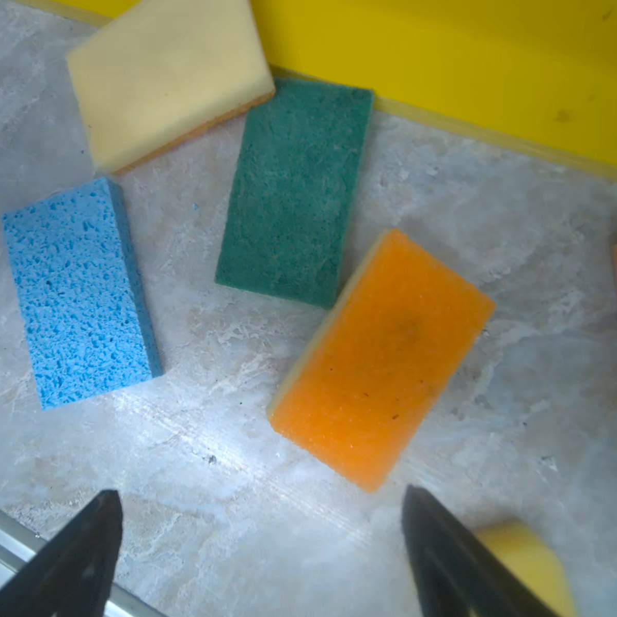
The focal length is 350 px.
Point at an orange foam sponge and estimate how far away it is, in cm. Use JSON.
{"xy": [362, 388], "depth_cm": 18.3}
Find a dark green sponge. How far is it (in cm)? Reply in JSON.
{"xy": [303, 134], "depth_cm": 19.6}
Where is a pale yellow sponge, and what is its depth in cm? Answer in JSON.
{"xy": [169, 72], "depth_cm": 19.4}
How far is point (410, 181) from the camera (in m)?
0.206
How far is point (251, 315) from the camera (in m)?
0.216
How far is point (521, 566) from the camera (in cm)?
17.1
